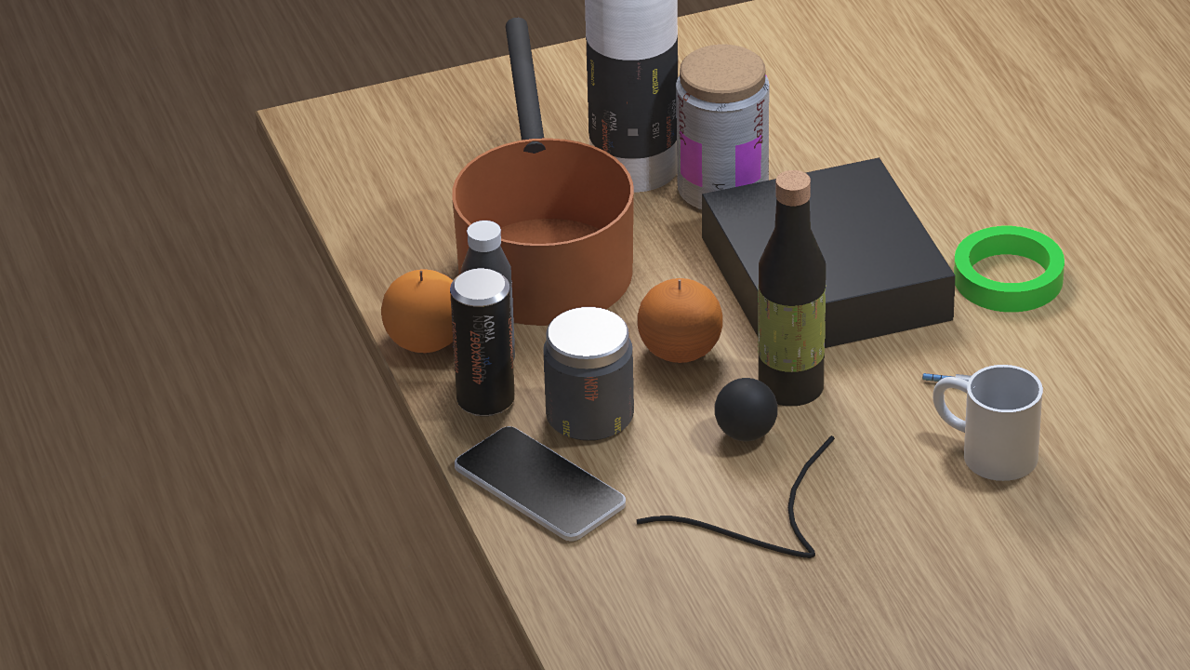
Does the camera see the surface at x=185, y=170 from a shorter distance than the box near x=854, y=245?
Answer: no
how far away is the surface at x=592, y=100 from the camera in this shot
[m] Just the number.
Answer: 3.68
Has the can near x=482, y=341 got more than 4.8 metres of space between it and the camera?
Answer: no
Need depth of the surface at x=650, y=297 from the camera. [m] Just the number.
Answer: 3.48
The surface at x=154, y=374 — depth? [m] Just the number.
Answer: 4.94
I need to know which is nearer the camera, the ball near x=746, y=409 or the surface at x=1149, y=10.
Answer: ball near x=746, y=409
